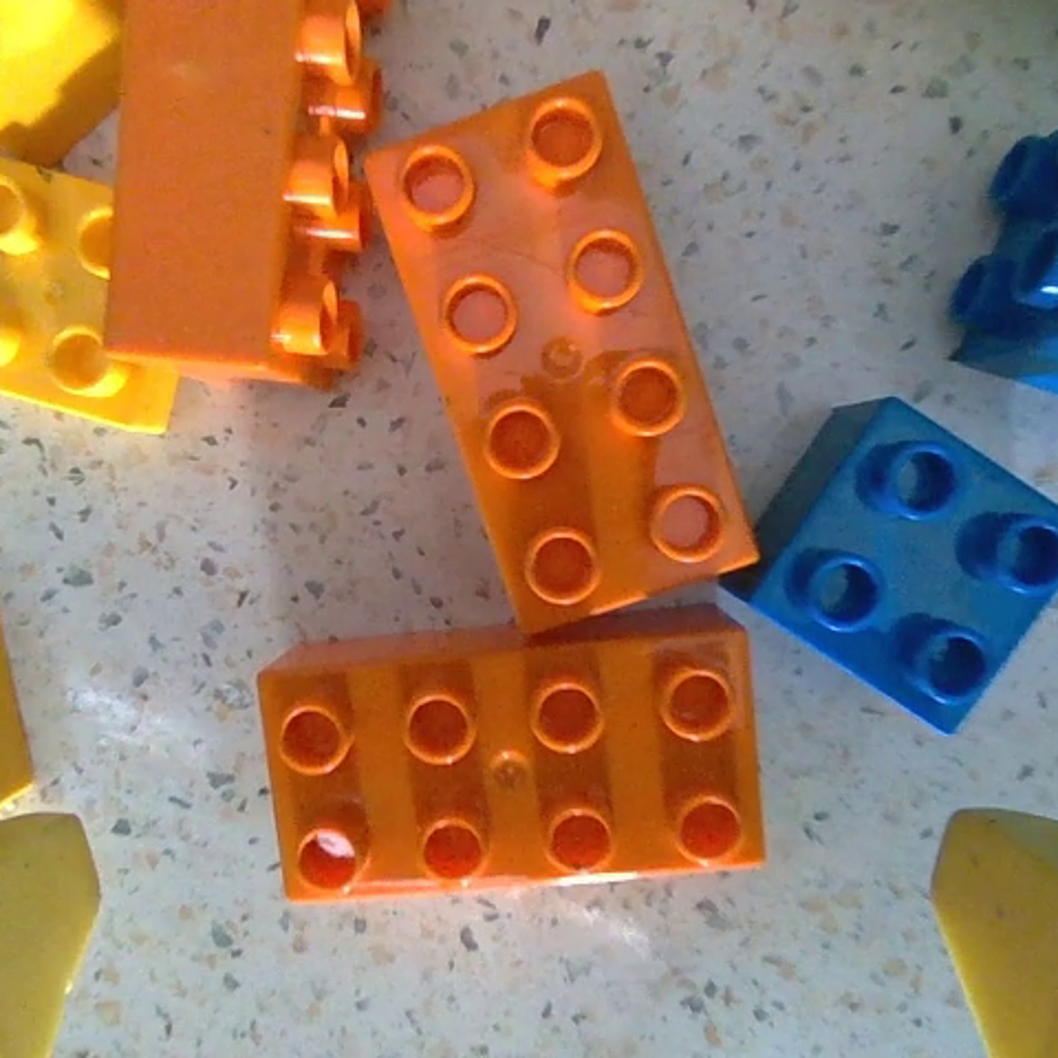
Question: If the blue brick seen at (915,556) were pulled directly toward the orange brick seen at (512,210), would it move to the left or right in the image?
a. left
b. right
Answer: a. left

Question: If this photo were rotated 90 degrees counterclockwise, would the blue brick seen at (915,556) be below or above the orange brick seen at (512,210)?
a. above
b. below
Answer: a. above

Question: Picture a shutter sliding down over the image from the top. Which gets covered first: the blue brick seen at (915,556) or the orange brick seen at (512,210)?
a. the blue brick
b. the orange brick
Answer: b. the orange brick

